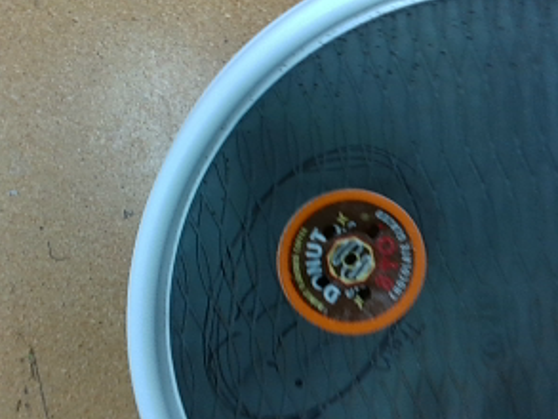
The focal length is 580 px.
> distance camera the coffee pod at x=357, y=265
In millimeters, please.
About 203 mm from the camera.
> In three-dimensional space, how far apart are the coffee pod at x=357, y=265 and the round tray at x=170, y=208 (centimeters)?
I get 8.1 cm.
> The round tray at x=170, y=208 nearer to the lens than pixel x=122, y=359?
yes
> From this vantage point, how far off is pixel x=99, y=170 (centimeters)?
Depth: 42.1 cm.
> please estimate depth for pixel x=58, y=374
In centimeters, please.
Around 44.7 cm.
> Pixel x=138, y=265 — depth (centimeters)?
Roughly 23.8 cm from the viewpoint.
